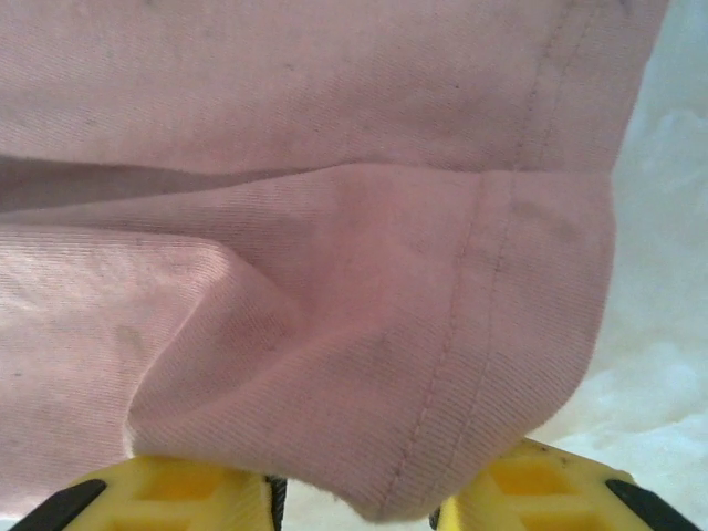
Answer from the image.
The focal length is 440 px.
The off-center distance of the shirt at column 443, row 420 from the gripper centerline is 0.012m to the right.
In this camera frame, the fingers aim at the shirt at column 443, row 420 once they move up.
